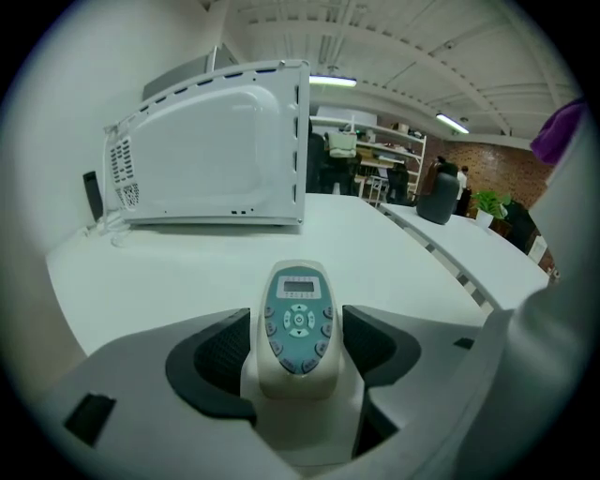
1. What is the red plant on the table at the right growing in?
The plant is green, not red, and it is in a white pot.
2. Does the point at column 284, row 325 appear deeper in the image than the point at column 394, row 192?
no
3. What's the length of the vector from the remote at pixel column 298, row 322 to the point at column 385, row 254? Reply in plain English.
Somewhere around 181 millimetres.
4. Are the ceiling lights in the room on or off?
The ceiling lights are on.
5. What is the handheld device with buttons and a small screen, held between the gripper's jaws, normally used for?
It is normally used for controlling another device from a distance.
